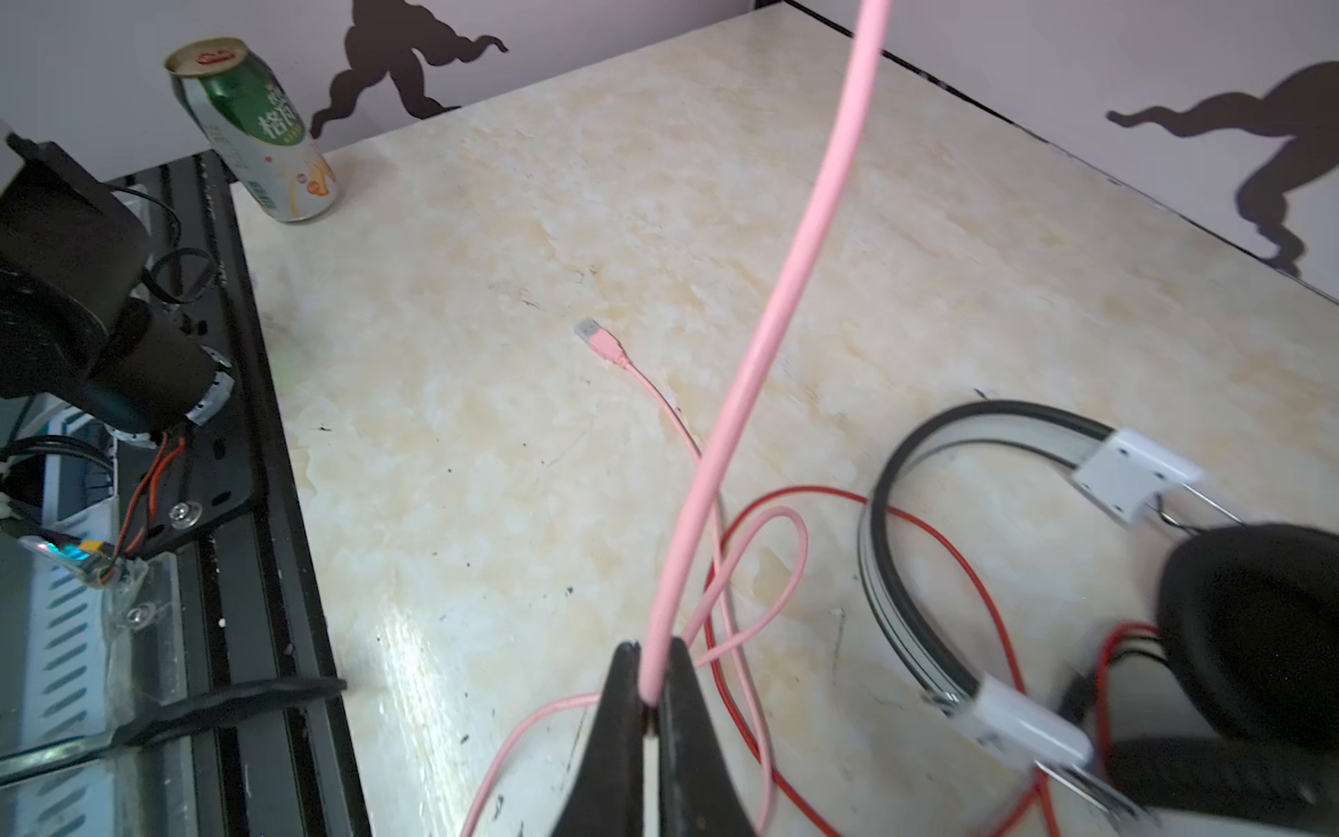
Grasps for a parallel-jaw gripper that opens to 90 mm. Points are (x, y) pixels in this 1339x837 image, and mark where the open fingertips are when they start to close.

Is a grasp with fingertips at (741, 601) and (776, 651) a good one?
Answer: Yes

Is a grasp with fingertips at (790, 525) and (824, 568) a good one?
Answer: No

